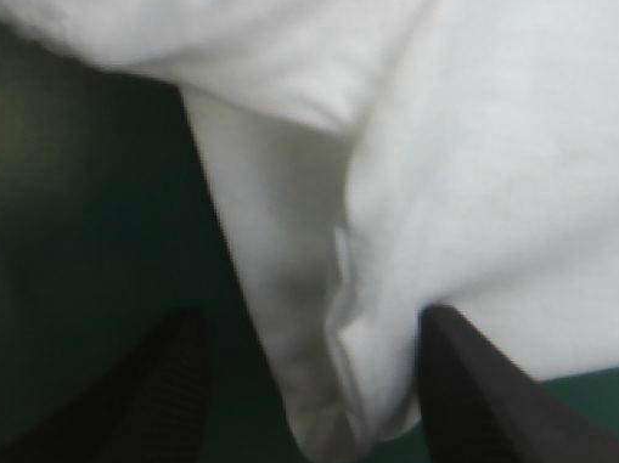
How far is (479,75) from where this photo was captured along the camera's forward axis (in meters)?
0.099

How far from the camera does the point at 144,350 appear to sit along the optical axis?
9.8cm

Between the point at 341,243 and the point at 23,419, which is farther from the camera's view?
the point at 23,419

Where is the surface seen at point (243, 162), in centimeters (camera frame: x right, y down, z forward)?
(-1.1, -1.2, 10.3)

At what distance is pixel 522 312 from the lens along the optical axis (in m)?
0.123

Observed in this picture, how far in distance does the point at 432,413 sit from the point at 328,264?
0.032 m

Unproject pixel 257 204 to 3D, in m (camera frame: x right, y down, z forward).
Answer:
(-0.009, -0.005, 0.107)

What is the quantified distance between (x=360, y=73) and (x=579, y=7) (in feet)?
0.147

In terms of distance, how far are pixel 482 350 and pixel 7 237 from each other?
8.4cm

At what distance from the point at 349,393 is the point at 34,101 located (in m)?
0.072

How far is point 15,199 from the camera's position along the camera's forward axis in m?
0.105

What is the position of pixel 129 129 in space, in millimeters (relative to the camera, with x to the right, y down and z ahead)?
(-31, -17, 102)

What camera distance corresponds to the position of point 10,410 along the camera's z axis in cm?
12.3

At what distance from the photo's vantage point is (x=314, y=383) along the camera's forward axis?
0.123 metres

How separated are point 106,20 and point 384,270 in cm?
5.6

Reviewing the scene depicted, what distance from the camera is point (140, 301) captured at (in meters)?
0.116

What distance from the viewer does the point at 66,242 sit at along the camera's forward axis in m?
0.109

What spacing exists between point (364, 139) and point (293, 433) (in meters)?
0.072

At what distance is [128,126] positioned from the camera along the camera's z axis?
10.2cm
